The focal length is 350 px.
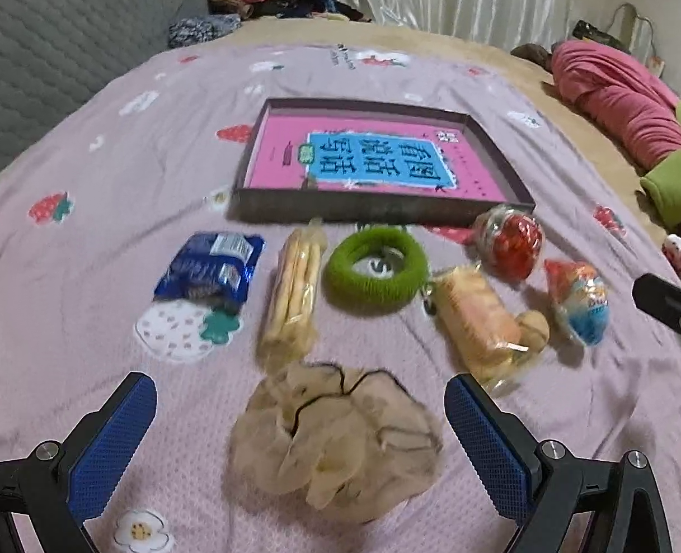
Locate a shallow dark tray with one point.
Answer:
(382, 212)

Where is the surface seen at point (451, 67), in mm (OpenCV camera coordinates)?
(301, -531, 742)

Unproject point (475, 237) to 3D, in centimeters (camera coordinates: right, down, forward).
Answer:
(12.4, -3.5, 29.7)

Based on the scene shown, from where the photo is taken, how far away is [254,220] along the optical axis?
31.6 cm

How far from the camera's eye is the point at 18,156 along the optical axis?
399mm

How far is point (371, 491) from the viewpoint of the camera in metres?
0.132

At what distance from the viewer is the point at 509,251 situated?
0.265 metres

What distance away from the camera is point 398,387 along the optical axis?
176 mm

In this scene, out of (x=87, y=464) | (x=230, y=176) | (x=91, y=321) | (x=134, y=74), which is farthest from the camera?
(x=134, y=74)

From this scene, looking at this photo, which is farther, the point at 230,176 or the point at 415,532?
the point at 230,176

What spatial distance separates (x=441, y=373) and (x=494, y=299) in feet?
0.211

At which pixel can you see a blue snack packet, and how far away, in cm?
(211, 273), 23.1 cm

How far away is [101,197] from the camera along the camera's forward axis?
0.307 metres

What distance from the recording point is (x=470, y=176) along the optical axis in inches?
15.54

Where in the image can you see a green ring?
(375, 270)

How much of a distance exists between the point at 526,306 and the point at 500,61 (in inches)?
49.99

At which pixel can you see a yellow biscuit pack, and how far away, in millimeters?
[292,296], 209 millimeters

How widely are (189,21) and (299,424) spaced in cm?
141.7

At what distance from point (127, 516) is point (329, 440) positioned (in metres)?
0.128

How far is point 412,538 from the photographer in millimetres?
141

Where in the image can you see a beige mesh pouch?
(337, 452)

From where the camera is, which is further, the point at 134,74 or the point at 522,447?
the point at 134,74

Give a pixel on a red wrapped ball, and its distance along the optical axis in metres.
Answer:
[511, 248], 0.264 metres
